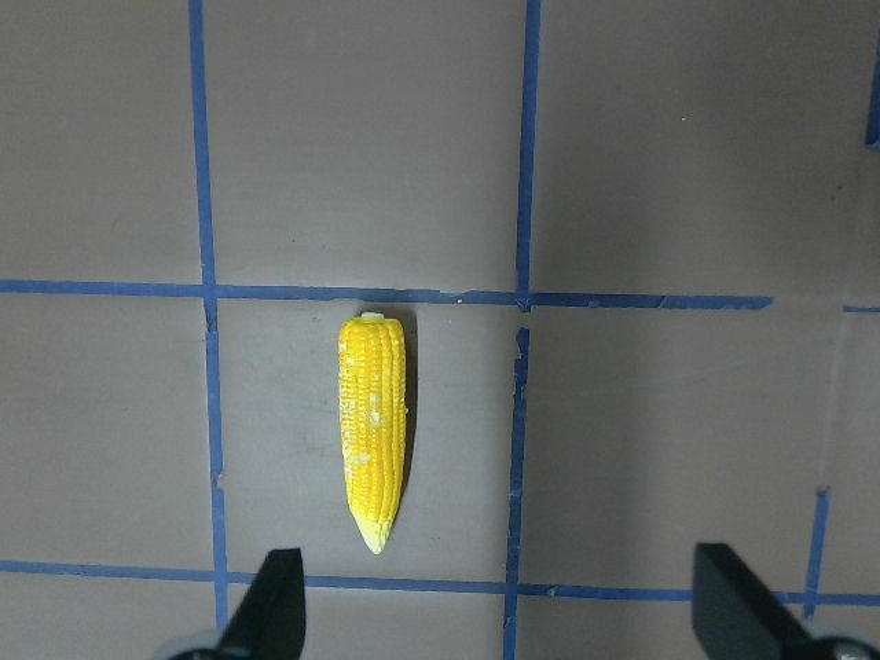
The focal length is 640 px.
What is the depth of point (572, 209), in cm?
46.2
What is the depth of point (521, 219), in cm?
46.4
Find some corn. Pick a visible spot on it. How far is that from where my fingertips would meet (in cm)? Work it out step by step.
Where the fingertips would meet: at (493, 561), depth: about 16.0 cm
Corn: at (371, 340), depth: about 43.8 cm
Ahead = object depth - fingertip depth = 43.8 - 16.0 = 27.8 cm
Right of the fingertips: about -6.2 cm
Down from the fingertips: about -5.2 cm
Distance = sqrt(ahead^2 + right^2 + down^2) = sqrt(27.8^2 + (-6.2)^2 + (-5.2)^2) = 29.0 cm
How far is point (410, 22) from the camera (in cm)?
44.3
